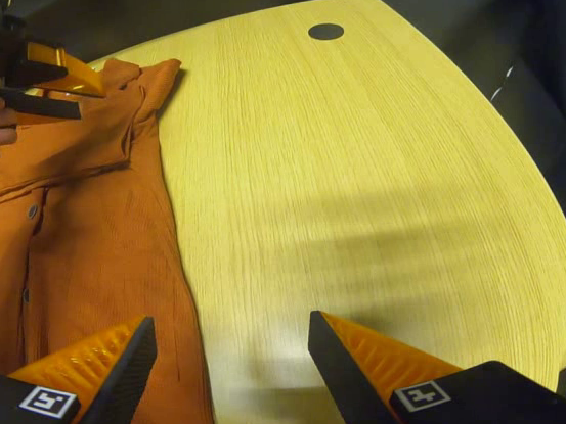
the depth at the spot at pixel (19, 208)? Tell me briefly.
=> Maybe 337 mm.
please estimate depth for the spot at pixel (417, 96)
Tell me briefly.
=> 336 mm, roughly.
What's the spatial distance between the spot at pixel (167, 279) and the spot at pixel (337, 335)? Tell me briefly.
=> My estimate is 188 mm.
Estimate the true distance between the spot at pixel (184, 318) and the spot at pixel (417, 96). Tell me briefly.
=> It comes to 352 mm.
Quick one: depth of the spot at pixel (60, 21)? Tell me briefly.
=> Estimated at 386 mm.
